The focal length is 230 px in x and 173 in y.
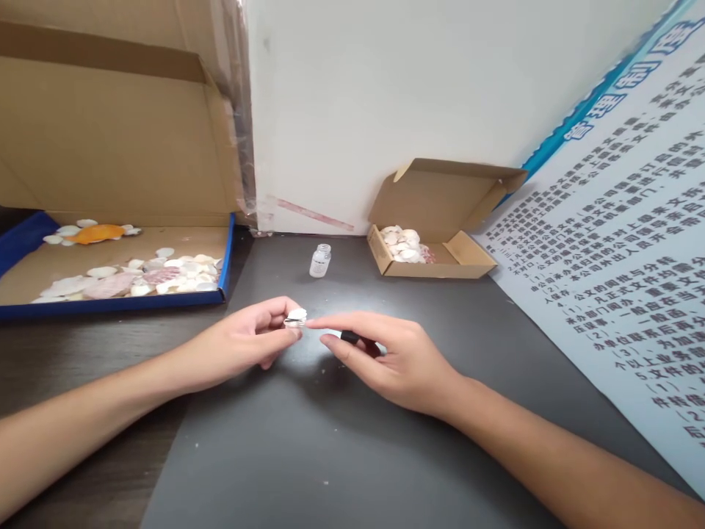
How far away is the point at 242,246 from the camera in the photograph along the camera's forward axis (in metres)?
0.354

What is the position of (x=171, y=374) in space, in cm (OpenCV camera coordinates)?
(-12.6, 10.2, 14.7)

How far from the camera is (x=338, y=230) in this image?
0.421 meters

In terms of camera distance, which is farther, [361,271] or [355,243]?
[355,243]

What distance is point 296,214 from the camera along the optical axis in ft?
1.207

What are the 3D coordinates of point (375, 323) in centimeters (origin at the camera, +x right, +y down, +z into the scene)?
(1.7, 5.9, 18.0)

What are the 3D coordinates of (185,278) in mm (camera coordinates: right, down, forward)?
(-193, 22, 245)

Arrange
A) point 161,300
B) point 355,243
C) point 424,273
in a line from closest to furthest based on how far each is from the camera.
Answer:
point 161,300 < point 424,273 < point 355,243

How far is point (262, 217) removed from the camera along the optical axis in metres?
0.353

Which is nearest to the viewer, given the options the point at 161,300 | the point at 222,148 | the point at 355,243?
the point at 161,300

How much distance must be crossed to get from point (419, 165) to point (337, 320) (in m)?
0.275

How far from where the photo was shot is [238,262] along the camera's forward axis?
32.4 centimetres

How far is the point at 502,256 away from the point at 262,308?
0.394 meters

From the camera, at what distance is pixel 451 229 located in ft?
1.518

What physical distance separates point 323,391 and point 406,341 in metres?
0.111

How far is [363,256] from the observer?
406 mm

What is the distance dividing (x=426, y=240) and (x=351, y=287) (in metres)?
0.238

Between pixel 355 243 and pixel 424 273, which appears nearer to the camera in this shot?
pixel 424 273

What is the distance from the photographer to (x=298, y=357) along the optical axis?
0.767 feet

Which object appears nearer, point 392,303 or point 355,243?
point 392,303

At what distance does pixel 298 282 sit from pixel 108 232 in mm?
301

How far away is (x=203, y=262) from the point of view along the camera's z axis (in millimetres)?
290

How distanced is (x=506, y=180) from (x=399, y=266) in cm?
22.9
